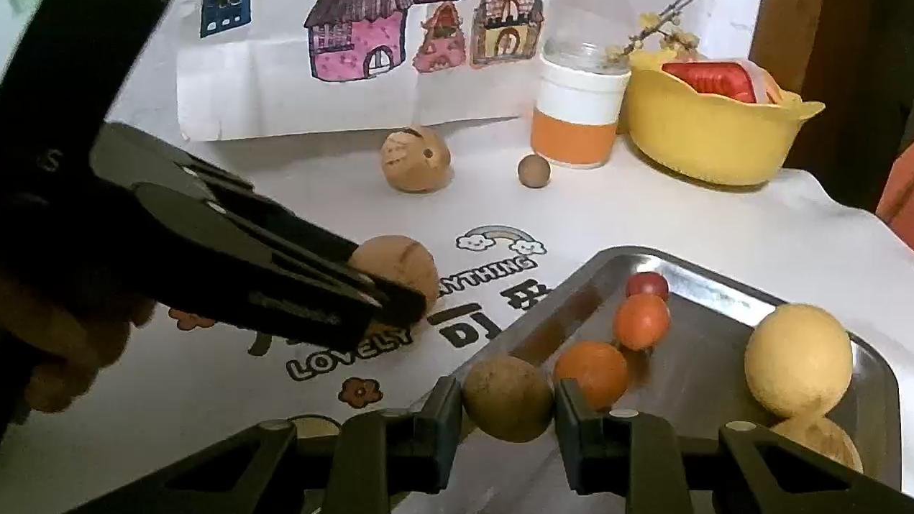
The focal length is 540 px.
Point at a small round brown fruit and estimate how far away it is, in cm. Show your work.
Position in the image: (508, 397)
Opposite edges: (493, 437), (523, 360)
Size in pixels = √((523 - 493)² + (437 - 360)²) = 83 px
True size ≈ 2.2 cm
Depth = focal length · true size / size in pixels = 540 · 2.2 / 83 = 14.3 cm
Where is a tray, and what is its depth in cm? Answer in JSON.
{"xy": [503, 489], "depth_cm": 19.4}
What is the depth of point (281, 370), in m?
0.229
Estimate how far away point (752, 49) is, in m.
0.571
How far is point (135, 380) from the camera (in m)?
0.202
